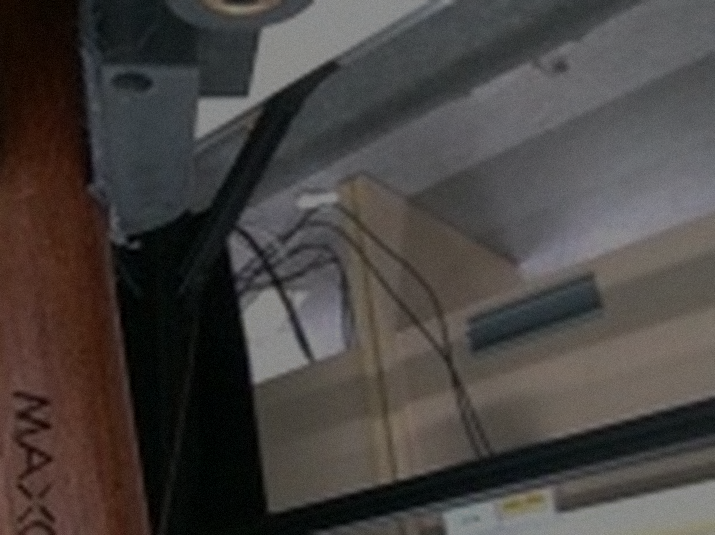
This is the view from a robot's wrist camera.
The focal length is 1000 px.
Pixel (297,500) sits 1.69 meters from the camera.
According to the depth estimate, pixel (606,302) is 1.51 meters from the camera.
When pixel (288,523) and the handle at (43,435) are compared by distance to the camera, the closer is the handle at (43,435).
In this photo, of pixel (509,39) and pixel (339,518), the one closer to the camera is pixel (339,518).
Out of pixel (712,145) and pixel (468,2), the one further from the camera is pixel (712,145).
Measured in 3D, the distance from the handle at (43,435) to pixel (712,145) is 1.94 meters.
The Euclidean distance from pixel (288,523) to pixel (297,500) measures 0.38 meters.
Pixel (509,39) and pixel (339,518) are 0.76 meters apart.
